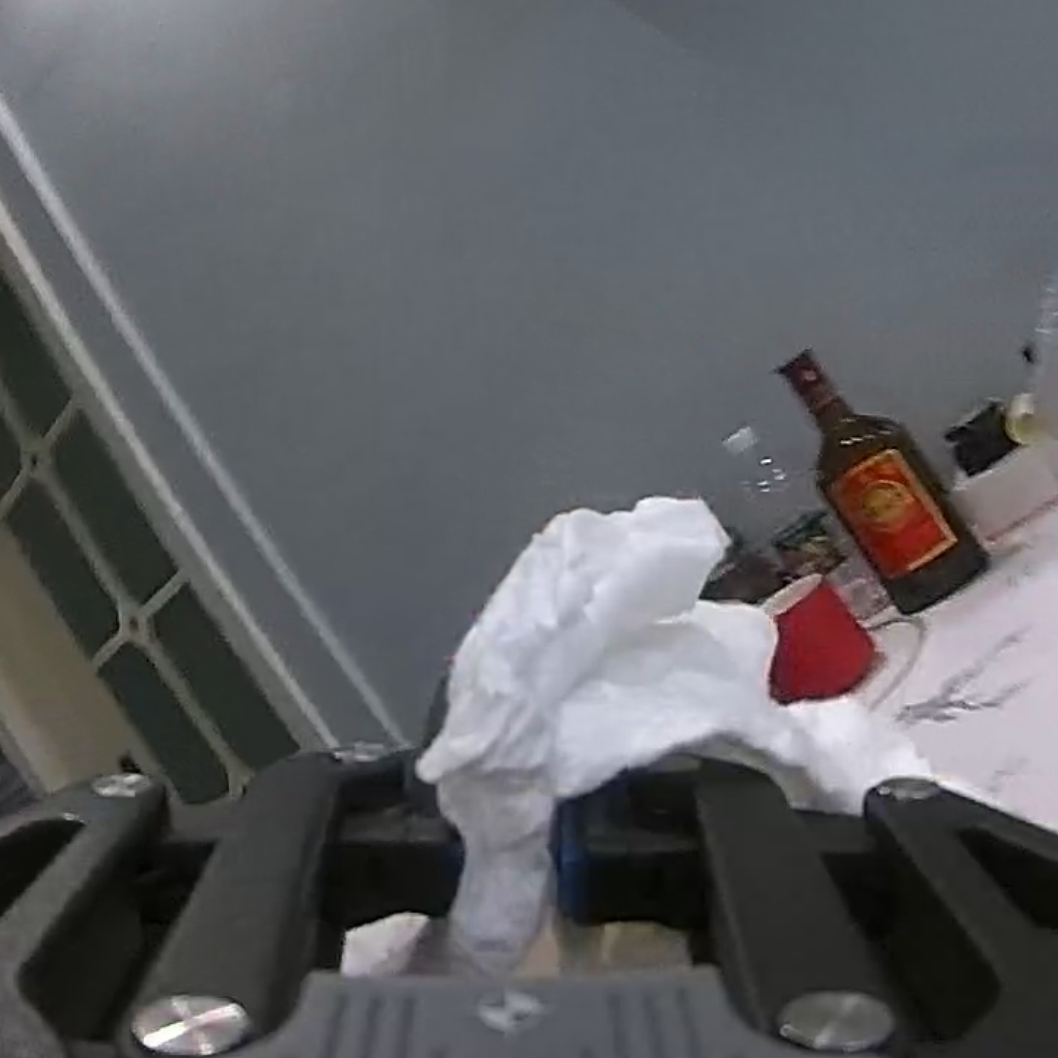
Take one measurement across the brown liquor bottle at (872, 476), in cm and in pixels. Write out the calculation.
Real size ≈ 9.6 cm
Edge pixels: (827, 506), (919, 446)
Size in pixels = √((919 − 827)² + (506 − 446)²) = 110 px
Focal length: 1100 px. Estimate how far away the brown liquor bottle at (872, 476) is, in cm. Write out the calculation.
Depth = focal length × real size ÷ size in pixels = 1100 × 9.6 ÷ 110 = 96.0 cm
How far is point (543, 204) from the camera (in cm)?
116.5
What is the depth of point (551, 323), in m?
1.20
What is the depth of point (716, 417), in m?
1.14
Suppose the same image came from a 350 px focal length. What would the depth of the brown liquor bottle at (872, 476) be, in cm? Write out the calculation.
Depth = focal length × real size ÷ size in pixels = 350 × 9.6 ÷ 110 = 30.5 cm
